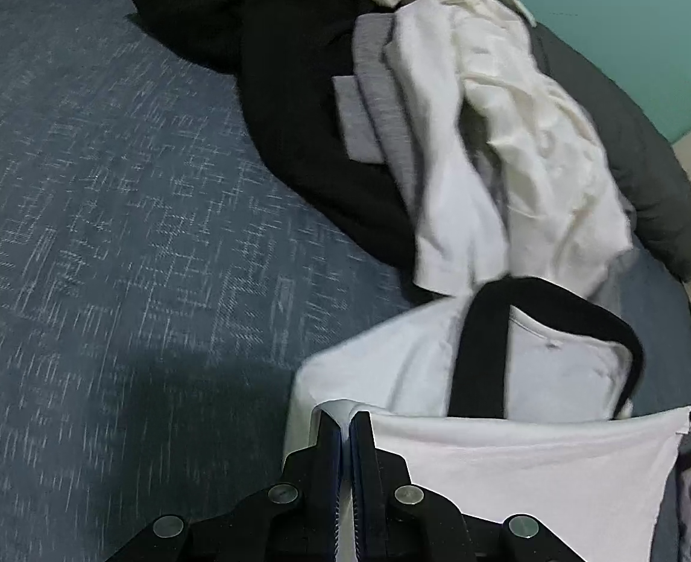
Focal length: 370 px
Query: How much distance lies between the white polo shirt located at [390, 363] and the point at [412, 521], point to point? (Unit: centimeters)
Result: About 13.7 cm.
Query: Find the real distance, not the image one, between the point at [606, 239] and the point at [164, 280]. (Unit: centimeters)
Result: About 28.8 cm.
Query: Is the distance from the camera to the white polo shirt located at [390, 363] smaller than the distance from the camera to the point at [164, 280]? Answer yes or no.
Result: No.
